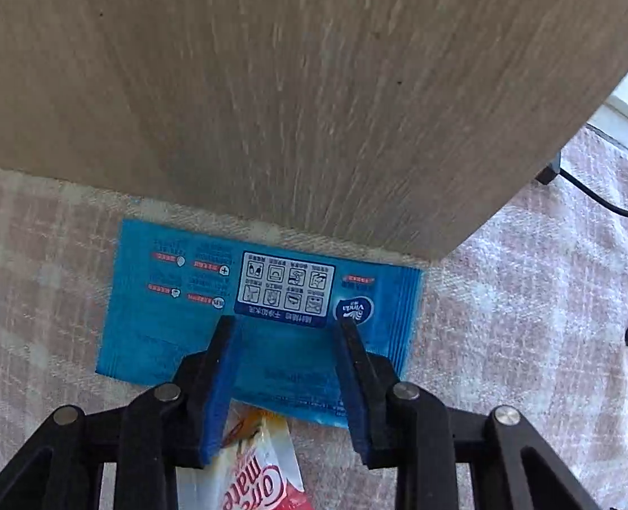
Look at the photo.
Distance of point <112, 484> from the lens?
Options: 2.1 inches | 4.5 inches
4.5 inches
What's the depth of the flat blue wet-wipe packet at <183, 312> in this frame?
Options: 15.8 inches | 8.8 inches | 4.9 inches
4.9 inches
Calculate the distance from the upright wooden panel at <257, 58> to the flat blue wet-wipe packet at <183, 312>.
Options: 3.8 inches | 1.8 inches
3.8 inches
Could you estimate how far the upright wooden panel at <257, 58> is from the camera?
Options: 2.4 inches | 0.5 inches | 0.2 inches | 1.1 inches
2.4 inches
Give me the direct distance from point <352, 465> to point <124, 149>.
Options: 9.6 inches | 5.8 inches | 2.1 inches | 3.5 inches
5.8 inches
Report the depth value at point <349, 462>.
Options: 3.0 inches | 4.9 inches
4.9 inches
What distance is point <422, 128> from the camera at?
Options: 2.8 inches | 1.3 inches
2.8 inches
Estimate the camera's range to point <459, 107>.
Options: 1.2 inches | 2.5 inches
2.5 inches
